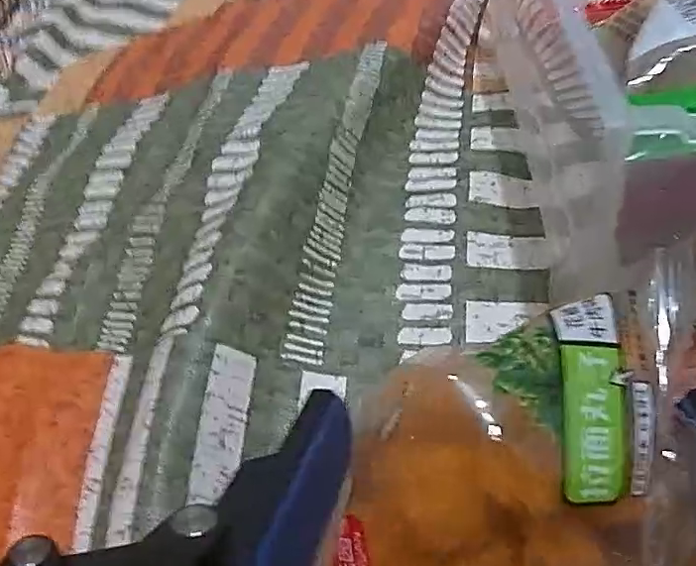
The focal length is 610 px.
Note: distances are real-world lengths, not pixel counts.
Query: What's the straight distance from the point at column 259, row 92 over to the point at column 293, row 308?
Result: 9 centimeters
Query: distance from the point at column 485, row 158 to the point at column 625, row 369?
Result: 12 centimeters
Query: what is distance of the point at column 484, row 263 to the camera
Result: 17 centimeters
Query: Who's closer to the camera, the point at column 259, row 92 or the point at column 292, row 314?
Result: the point at column 292, row 314
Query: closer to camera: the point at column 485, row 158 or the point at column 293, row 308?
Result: the point at column 293, row 308
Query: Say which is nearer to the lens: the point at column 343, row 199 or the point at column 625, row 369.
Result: the point at column 625, row 369
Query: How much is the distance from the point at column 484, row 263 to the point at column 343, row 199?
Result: 5 centimeters
